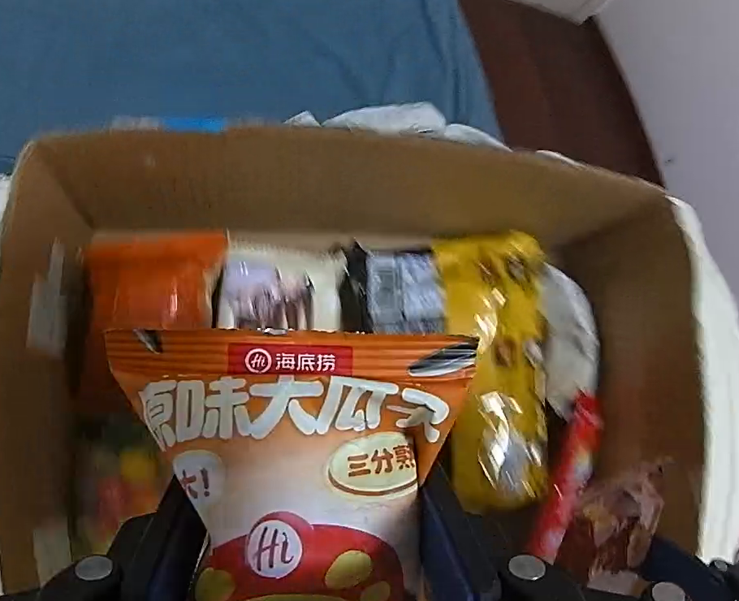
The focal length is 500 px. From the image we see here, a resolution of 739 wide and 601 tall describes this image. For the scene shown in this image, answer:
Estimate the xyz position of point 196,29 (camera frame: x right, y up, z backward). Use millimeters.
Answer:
(-265, 450, -694)

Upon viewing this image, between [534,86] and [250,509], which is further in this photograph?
[534,86]

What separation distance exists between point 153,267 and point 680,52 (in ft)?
6.86

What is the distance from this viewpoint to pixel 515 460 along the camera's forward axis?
10.54 inches

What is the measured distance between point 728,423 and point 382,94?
675mm

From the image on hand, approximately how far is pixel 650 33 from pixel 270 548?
89.24 inches

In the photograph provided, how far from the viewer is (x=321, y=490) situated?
0.09 metres

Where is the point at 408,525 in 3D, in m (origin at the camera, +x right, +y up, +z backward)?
(0.009, -0.046, -0.096)

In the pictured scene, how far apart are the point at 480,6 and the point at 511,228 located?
1.77 m

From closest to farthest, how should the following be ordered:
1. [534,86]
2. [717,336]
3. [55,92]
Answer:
[717,336] < [55,92] < [534,86]

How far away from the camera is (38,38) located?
1.965 feet

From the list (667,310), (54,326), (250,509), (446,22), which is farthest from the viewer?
(446,22)

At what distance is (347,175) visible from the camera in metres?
0.23

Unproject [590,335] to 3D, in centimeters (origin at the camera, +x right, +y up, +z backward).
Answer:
(13.4, -1.8, -27.9)

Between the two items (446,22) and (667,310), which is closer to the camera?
(667,310)

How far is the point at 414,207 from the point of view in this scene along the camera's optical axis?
10.75 inches

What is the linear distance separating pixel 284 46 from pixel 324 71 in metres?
0.08

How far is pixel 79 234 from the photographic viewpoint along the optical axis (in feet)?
0.76

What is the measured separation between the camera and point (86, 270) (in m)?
0.24

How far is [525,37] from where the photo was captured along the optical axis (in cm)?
169.7

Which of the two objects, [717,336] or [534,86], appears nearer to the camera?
[717,336]

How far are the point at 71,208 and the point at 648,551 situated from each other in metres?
0.31

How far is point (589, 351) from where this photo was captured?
10.93 inches
